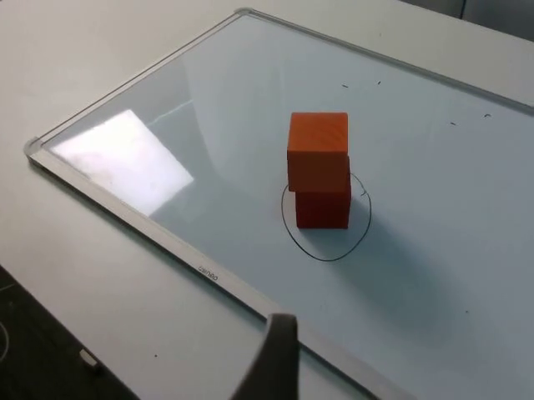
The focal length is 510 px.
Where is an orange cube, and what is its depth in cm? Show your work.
Location: (318, 146)
Endpoints: (317, 112), (317, 192)
Size in pixels = 192 - 112 = 80 px
Real size ≈ 6.7 cm
Distance = focal length · real size / size in pixels = 510 · 6.7 / 80 = 42.7 cm
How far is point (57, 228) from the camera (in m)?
0.507
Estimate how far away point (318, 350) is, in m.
0.402
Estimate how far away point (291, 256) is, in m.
0.462
